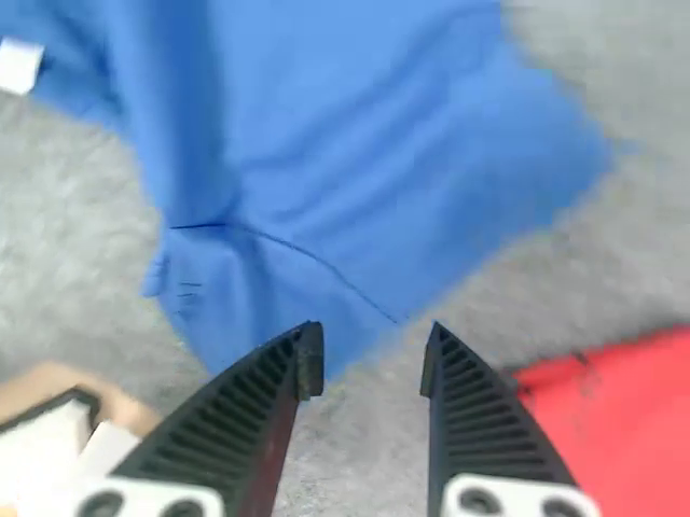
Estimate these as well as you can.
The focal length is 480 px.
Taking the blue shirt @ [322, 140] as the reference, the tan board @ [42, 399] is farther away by 3cm.
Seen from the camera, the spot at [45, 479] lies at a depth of 24cm.
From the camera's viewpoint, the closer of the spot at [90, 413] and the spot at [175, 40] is the spot at [175, 40].
